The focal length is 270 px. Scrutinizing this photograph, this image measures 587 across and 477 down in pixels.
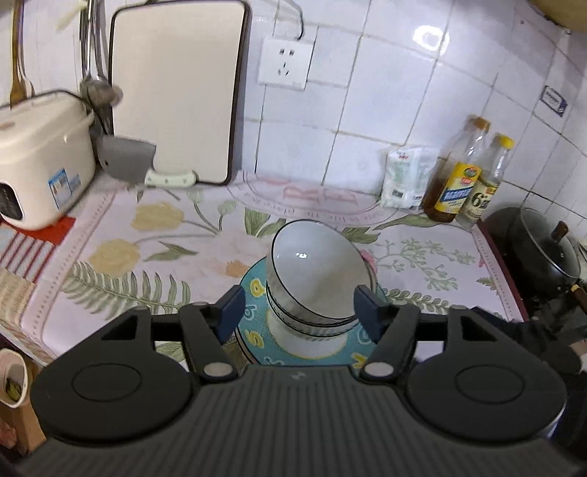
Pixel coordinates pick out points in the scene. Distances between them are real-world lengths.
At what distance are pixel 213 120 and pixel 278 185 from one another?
0.192 meters

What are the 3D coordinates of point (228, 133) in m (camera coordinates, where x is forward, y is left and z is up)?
(0.474, 0.126, 0.171)

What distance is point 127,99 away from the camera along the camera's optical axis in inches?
16.51

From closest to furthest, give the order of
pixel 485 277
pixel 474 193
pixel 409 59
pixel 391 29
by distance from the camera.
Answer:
pixel 391 29 < pixel 409 59 < pixel 485 277 < pixel 474 193

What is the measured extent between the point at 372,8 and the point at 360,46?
0.264 ft

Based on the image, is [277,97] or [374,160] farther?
[374,160]

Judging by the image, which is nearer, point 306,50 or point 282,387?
point 282,387

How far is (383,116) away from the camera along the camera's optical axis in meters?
0.489

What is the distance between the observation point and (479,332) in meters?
0.073

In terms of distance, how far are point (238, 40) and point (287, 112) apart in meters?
0.171

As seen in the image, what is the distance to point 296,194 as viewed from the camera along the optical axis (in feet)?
1.832

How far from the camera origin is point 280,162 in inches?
22.45

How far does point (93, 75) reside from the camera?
355 millimetres

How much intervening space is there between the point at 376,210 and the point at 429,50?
0.352 m

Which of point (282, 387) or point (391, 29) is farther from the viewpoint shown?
point (391, 29)

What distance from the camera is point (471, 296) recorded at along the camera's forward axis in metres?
0.433

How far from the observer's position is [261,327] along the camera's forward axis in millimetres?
315

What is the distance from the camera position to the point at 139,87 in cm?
40.9

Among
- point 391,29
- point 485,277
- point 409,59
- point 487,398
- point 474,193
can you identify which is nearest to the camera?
point 487,398

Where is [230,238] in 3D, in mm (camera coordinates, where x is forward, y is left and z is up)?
(444, 109, -19)

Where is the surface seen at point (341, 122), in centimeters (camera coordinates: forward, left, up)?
(50.4, -8.8, 20.5)

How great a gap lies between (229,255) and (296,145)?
0.871 ft

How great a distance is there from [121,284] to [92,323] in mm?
79
